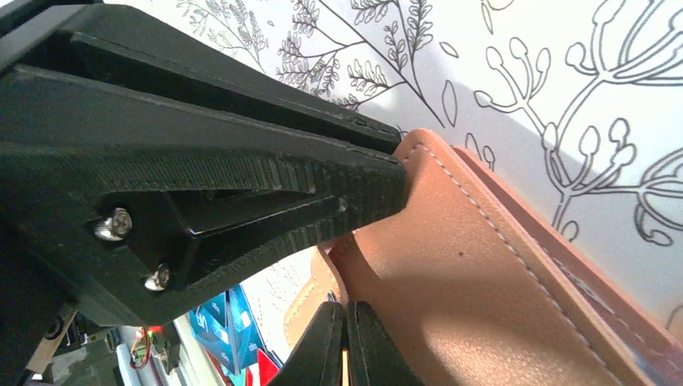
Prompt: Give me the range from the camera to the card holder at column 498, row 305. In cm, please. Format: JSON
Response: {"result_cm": 7.0}

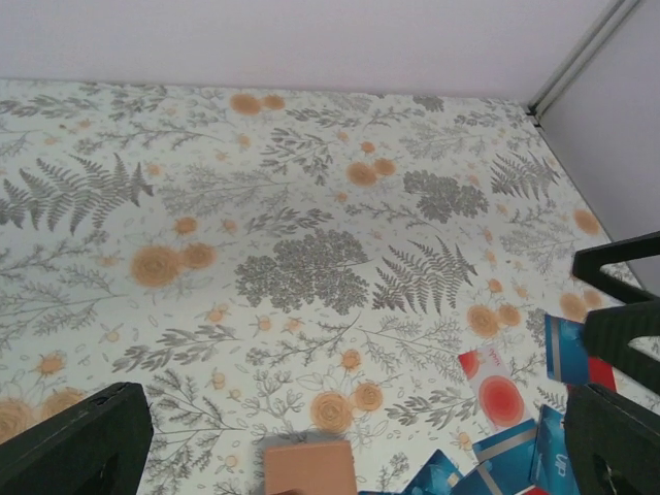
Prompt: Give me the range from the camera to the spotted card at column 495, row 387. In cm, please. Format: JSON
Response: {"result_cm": 47.2}

